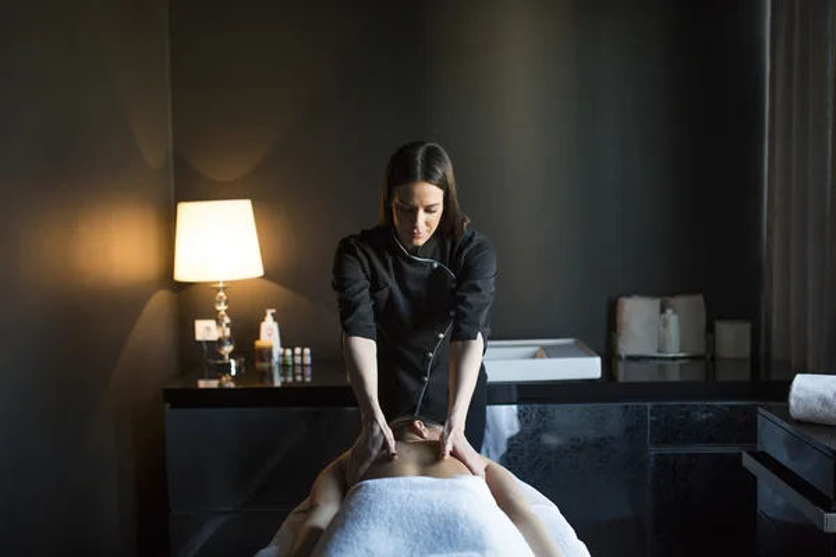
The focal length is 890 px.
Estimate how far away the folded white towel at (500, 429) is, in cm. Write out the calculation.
Opposite edges: (504, 404), (497, 461)
Physical size ~ 18.2 cm
Size in pixels = sqrt((504 - 497)**2 + (461 - 404)**2) = 57 px
Depth = focal length * physical size / size in pixels = 890 * 18.2 / 57 = 284.2 cm
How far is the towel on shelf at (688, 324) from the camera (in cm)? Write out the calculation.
Opposite edges: (684, 294), (684, 353)
Physical size ~ 21.7 cm
Size in pixels = 353 - 294 = 59 px
Depth = focal length * physical size / size in pixels = 890 * 21.7 / 59 = 327.3 cm
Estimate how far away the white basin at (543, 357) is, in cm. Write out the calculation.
Opposite edges: (484, 362), (601, 358)
Physical size ~ 37.7 cm
Size in pixels = sqrt((601 - 484)**2 + (362 - 358)**2) = 117 px
Depth = focal length * physical size / size in pixels = 890 * 37.7 / 117 = 286.8 cm
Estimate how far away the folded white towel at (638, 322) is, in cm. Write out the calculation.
Opposite edges: (638, 295), (638, 355)
Physical size ~ 22.2 cm
Size in pixels = 355 - 295 = 60 px
Depth = focal length * physical size / size in pixels = 890 * 22.2 / 60 = 329.3 cm
